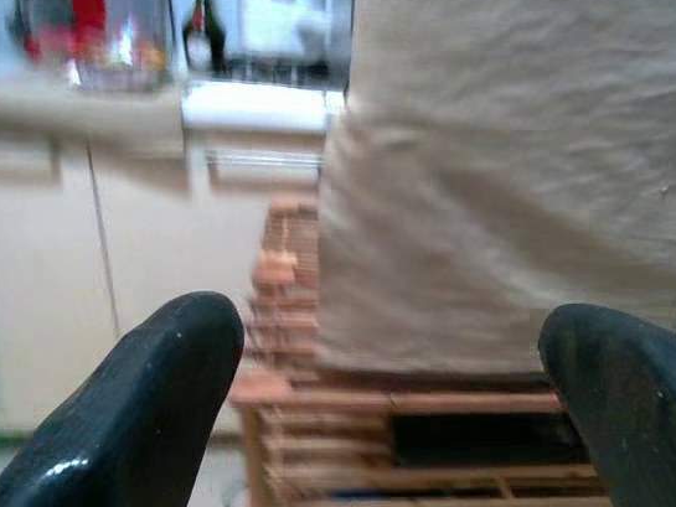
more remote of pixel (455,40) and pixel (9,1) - pixel (9,1)
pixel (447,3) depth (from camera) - 296 millimetres
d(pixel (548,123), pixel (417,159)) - 88 millimetres
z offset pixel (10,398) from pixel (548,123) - 700 millimetres
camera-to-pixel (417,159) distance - 338 millimetres
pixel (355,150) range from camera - 344 millimetres
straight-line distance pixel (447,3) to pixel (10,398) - 1119 millimetres
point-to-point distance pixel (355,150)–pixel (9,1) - 1206 millimetres
